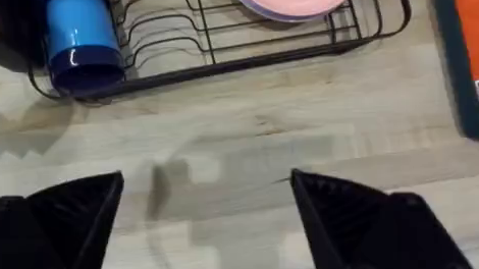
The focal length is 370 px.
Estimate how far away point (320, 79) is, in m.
0.48
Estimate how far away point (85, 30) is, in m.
0.37
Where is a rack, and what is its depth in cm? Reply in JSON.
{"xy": [192, 36], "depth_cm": 47.0}
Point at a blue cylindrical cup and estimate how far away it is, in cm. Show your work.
Pixel: (86, 61)
Opposite edges: (47, 32), (110, 19)
Apparent size = sqrt((110 - 47)^2 + (32 - 19)^2) = 64 px
True size: about 6.5 cm
Distance from the camera = focal length * true size / apparent size = 370 * 6.5 / 64 = 37.6 cm
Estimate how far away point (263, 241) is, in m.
0.45
